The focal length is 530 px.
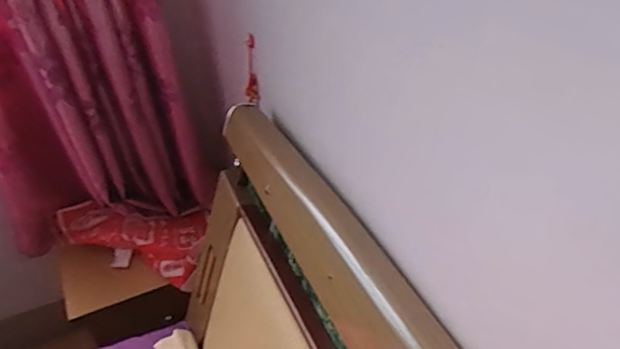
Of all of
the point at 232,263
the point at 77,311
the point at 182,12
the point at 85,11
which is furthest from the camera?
the point at 77,311

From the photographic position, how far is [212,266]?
105.2 cm

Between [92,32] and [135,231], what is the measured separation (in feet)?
1.663

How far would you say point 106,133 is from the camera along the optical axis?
1.250 m

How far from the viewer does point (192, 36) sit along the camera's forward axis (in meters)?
1.204

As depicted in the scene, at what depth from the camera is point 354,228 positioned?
700mm

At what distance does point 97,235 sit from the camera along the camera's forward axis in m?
1.401

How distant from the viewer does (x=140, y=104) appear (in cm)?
124.8

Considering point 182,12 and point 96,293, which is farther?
point 96,293

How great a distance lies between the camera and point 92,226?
145.4 centimetres

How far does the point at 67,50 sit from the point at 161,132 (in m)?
0.313

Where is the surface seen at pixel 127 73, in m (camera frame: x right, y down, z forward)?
(-0.394, -0.217, 1.170)

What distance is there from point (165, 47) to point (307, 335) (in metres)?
0.732

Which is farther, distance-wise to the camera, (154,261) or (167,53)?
(154,261)

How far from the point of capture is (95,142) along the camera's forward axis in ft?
4.082

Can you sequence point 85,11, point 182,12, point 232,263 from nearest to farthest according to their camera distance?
point 232,263, point 85,11, point 182,12

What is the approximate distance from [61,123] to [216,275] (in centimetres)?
46.9

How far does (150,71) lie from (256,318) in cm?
63.0

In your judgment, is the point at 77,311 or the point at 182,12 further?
the point at 77,311

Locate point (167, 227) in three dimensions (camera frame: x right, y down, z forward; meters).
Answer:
(-0.370, 0.139, 1.403)

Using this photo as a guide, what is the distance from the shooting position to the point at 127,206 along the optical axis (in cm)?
135.5

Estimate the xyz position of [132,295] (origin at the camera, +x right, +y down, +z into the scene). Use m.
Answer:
(-0.446, 0.305, 1.367)

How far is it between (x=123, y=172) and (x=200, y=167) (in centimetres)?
19.4
